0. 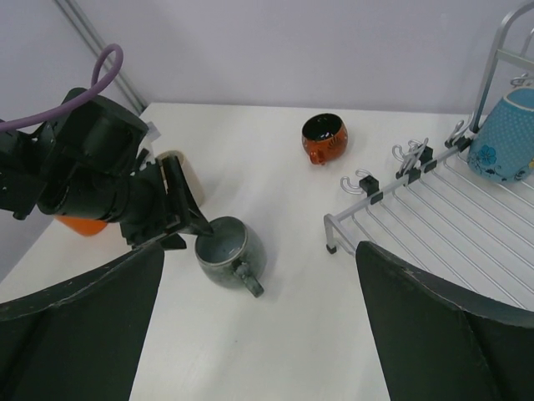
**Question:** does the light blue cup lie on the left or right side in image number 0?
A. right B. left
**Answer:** A

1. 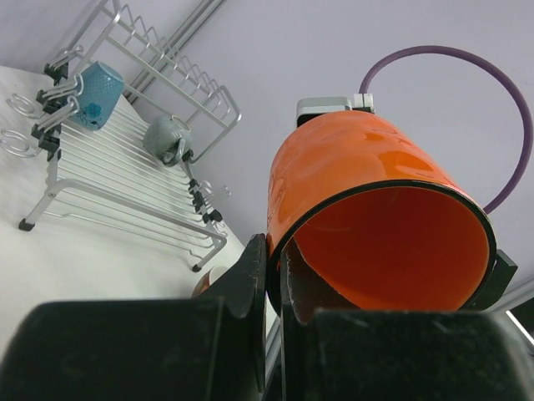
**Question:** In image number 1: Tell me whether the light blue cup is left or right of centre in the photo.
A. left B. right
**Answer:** A

